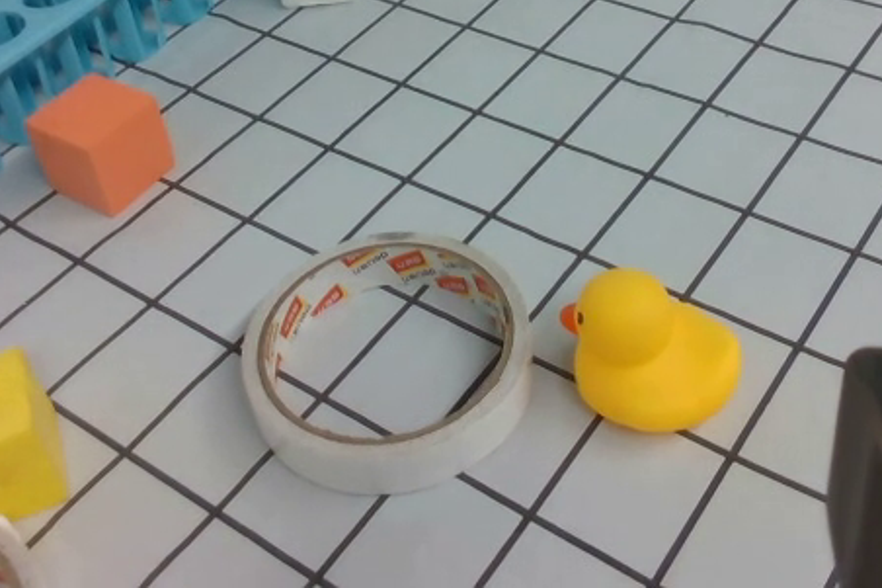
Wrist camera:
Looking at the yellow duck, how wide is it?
~0.054m
